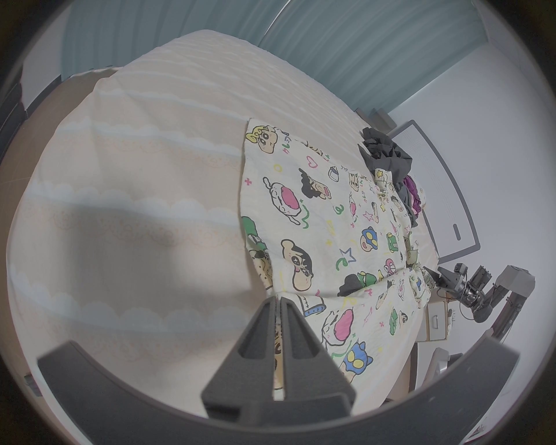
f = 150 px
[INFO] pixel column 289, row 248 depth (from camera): 136 mm.
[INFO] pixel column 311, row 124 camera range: 297 mm.
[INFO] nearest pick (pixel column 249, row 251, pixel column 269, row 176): Pixel column 249, row 251.
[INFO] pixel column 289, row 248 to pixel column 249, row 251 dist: 39 mm.
